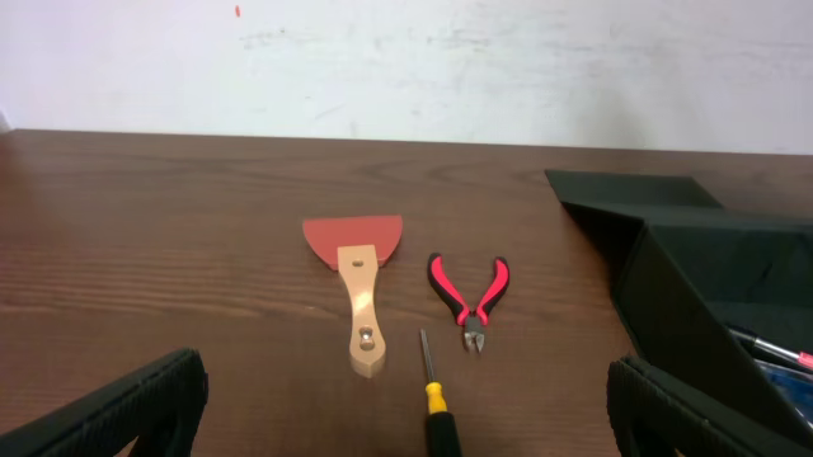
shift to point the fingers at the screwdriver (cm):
1.9 to the right, then 13.9 down
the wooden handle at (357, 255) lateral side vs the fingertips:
left
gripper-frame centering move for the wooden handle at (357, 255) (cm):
4.6 to the left, then 11.0 down
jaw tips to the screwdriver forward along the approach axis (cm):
9.3
